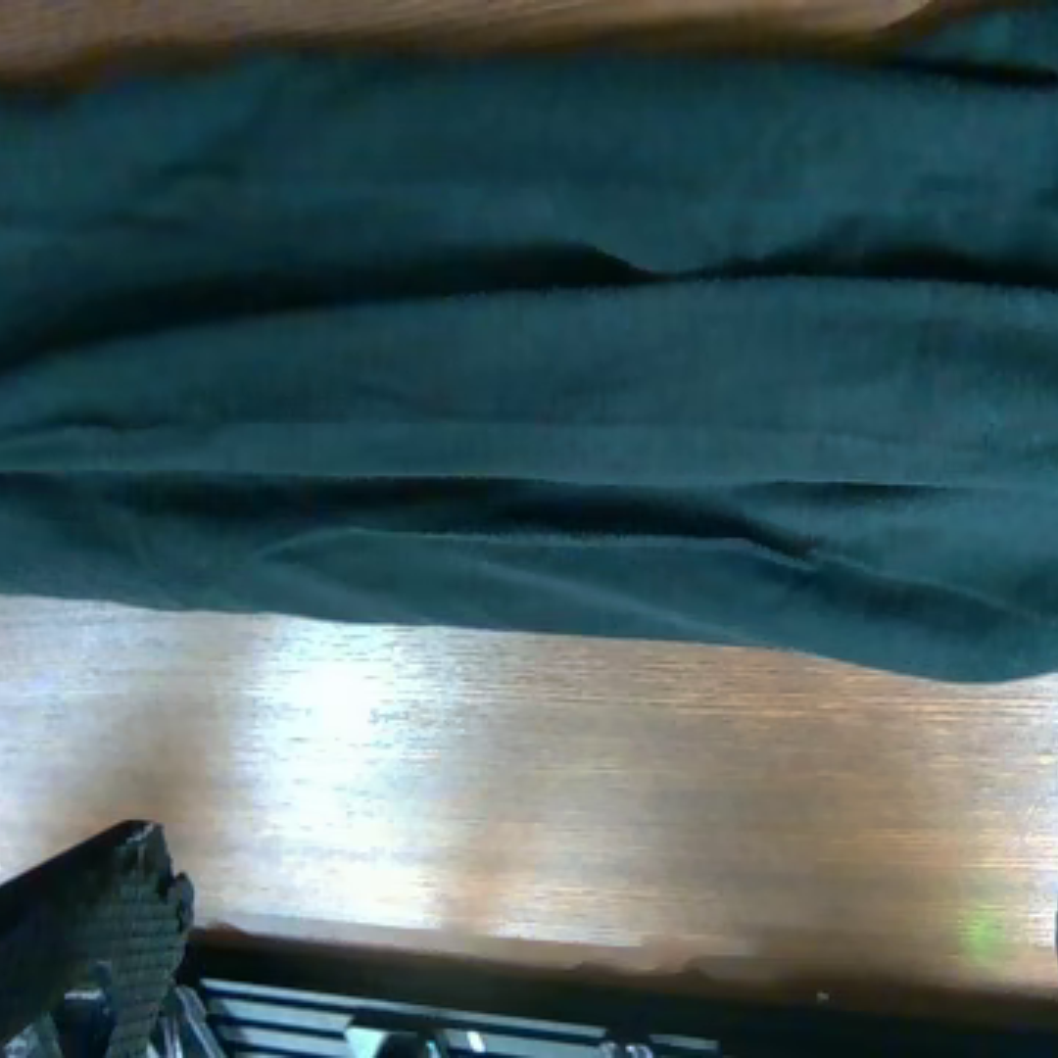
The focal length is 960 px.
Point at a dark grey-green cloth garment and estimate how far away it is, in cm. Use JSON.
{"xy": [959, 362], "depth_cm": 23.1}
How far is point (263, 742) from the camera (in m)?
0.388
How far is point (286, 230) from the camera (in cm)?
27.2
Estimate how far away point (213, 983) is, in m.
0.452
